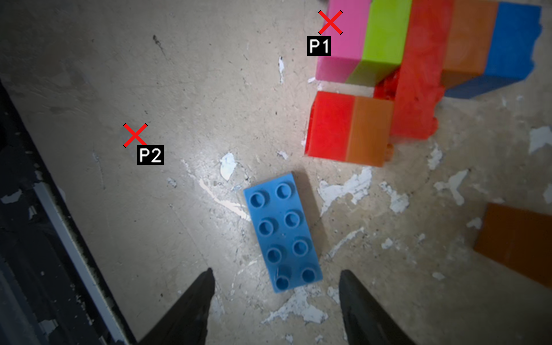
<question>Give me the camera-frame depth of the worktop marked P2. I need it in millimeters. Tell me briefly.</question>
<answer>That's 140 millimeters.</answer>
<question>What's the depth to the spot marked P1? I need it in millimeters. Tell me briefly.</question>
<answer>About 96 millimeters from the camera.</answer>
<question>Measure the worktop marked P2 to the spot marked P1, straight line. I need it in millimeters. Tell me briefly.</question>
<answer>About 144 millimeters.</answer>
